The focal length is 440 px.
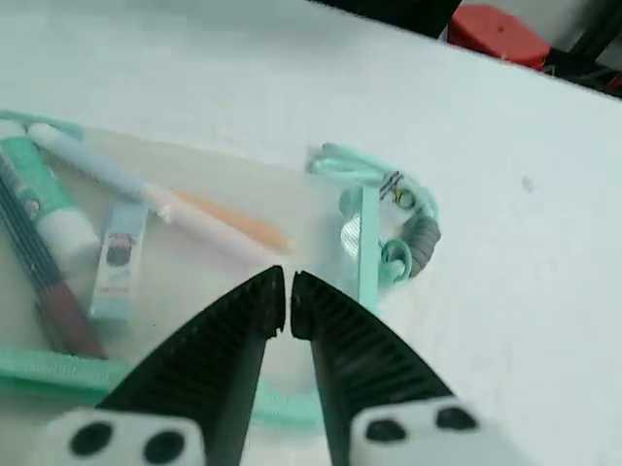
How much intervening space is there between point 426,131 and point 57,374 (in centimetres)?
29.7

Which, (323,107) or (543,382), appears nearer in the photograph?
(543,382)

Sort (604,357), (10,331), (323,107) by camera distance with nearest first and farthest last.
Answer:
(10,331) → (604,357) → (323,107)

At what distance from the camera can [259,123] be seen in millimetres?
311

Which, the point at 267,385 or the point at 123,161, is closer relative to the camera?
the point at 267,385

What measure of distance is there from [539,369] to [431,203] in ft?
0.388

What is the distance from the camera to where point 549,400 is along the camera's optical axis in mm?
221

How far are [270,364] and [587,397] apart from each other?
16.5cm

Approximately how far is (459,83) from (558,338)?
0.272 meters

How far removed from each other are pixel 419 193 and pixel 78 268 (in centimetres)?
20.3

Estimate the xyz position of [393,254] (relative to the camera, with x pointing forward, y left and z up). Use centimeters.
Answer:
(25.4, -4.2, -1.2)

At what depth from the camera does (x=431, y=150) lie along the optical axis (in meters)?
0.340

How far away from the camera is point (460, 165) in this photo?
0.337m

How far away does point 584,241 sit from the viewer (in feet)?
1.023

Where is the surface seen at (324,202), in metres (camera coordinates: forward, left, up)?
(0.280, -0.002, 0.020)

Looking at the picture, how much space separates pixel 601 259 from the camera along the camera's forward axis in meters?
0.303

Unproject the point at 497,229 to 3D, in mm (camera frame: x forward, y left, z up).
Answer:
(298, -119, 3)

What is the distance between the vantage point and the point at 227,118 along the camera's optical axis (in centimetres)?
30.6

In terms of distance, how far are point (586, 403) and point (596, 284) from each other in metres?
0.091

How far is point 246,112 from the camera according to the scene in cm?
31.6

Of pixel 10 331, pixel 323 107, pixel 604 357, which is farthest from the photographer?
pixel 323 107

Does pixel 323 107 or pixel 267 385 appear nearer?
pixel 267 385

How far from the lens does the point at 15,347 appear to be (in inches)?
7.03
